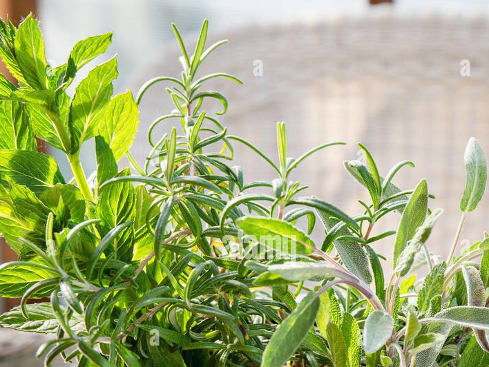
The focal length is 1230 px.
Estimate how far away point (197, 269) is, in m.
0.58
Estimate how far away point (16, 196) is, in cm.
57.4
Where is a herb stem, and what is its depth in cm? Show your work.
Pixel: (456, 237)
Endpoints: (447, 266), (465, 212)
Apparent size = √((465 − 447)² + (266 − 212)²) = 57 px
True size ≈ 2.8 cm
Depth = focal length × true size ÷ apparent size = 1230 × 2.8 ÷ 57 = 60.4 cm
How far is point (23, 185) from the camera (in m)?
0.58
